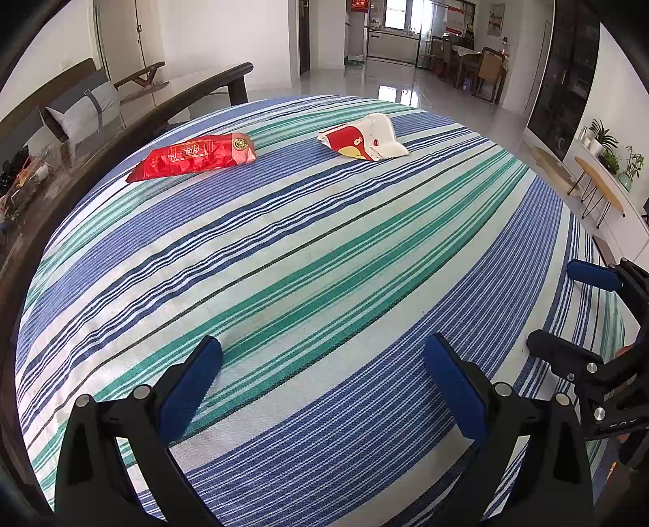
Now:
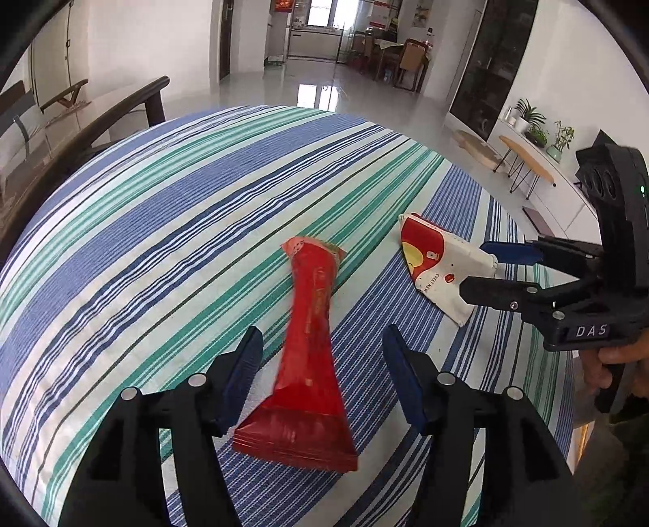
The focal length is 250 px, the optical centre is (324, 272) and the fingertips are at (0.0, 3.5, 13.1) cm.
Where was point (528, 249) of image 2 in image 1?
[607, 274]
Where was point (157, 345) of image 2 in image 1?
[235, 301]
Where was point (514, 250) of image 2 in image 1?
[594, 273]
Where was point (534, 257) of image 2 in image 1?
[612, 284]
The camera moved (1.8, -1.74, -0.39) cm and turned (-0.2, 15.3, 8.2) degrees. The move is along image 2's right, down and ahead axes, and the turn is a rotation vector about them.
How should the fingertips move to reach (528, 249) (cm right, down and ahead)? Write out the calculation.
Same point in image 1: (607, 274)
Lens distortion: too large to triangulate
Estimated depth ≈ 15.6 cm
Right of the camera ≈ 17.1 cm
Down from the camera ≈ -1.9 cm
From the fingertips = (right, down, depth) - fingertips = (17.1, -1.9, 15.6) - (0.0, 3.5, 13.1) = (17.1, -5.4, 2.5) cm
Is that point where the fingertips would close? no
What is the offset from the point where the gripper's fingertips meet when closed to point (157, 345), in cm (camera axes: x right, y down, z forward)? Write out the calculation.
Same point in image 1: (235, 301)
Lens distortion: too large to triangulate
Estimated depth ≈ 11.5 cm
Right of the camera ≈ -9.5 cm
Down from the camera ≈ 4.2 cm
From the fingertips = (right, down, depth) - fingertips = (-9.5, 4.2, 11.5) - (0.0, 3.5, 13.1) = (-9.5, 0.7, -1.6) cm
Is that point where the fingertips would close? no
